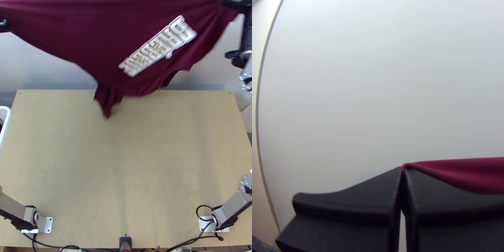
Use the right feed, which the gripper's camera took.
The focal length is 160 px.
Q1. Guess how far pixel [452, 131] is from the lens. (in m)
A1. roughly 0.394 m

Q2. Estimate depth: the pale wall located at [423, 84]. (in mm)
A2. roughly 404 mm

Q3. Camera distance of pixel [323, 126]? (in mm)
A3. roughly 472 mm

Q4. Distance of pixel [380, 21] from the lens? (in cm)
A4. roughly 41.9 cm

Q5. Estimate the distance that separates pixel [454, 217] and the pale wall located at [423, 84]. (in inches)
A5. roughly 16.0 in

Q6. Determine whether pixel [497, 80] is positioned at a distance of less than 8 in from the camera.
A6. no

